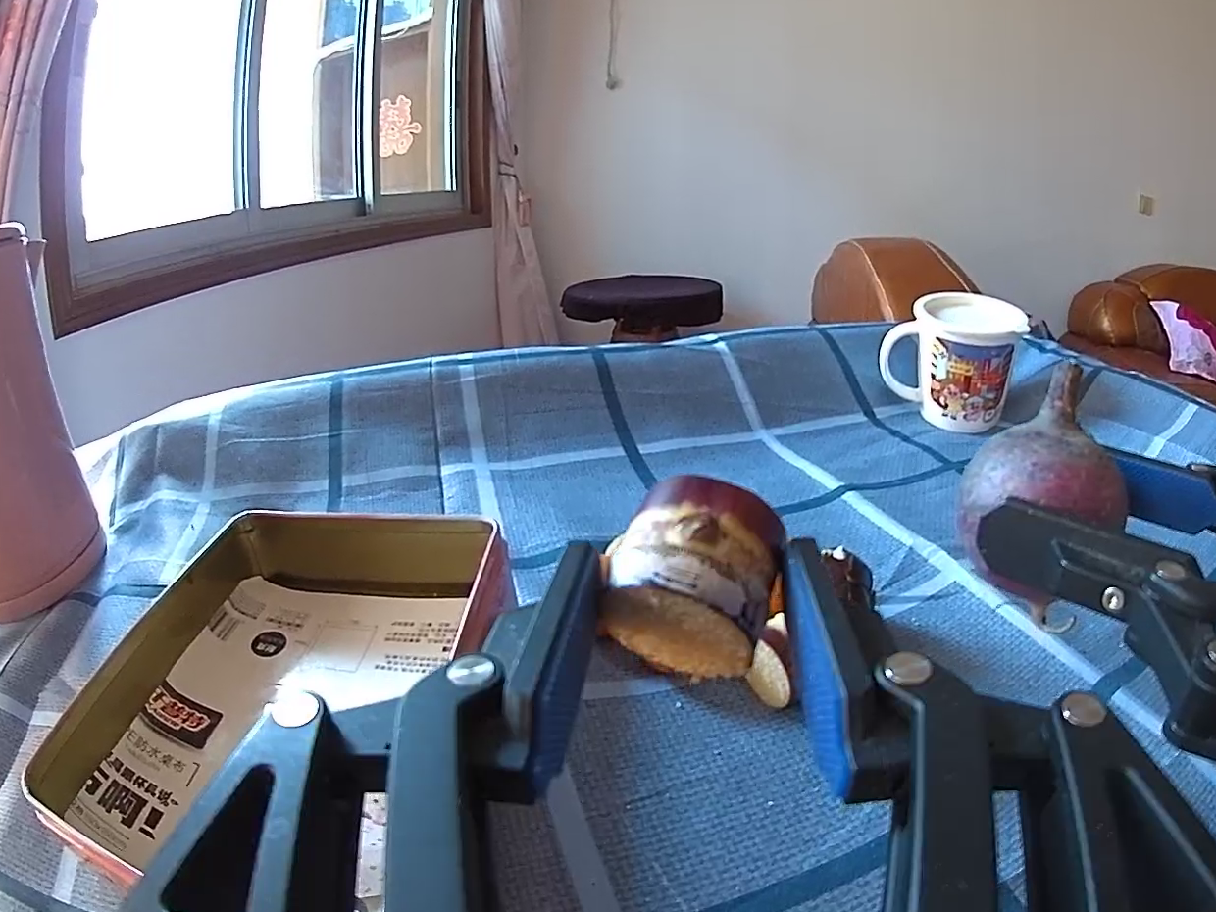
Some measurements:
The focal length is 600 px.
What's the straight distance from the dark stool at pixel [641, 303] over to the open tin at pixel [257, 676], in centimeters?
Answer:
192.7 cm
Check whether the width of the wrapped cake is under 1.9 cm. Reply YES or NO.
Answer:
NO
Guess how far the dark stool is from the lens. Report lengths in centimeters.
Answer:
206.1 cm
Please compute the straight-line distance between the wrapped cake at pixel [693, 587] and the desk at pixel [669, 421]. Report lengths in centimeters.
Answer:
34.5 cm
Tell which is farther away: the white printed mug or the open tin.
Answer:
the white printed mug
